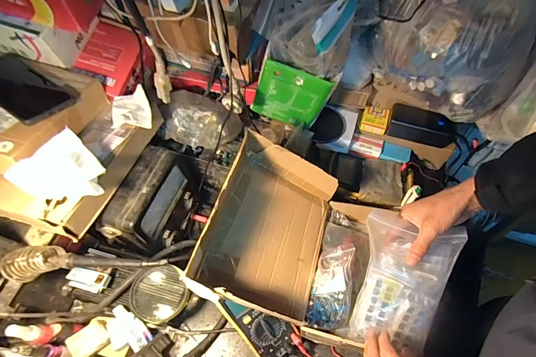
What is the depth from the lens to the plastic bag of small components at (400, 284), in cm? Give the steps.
Opposite edges: (387, 211), (361, 340)
True span across the view ≈ 20.8 cm
Apparent span = √((387 - 361)² + (340 - 211)²) = 132 px
Focal length ≈ 320 px
Depth = focal length · true span / apparent span = 320 · 20.8 / 132 = 50.4 cm
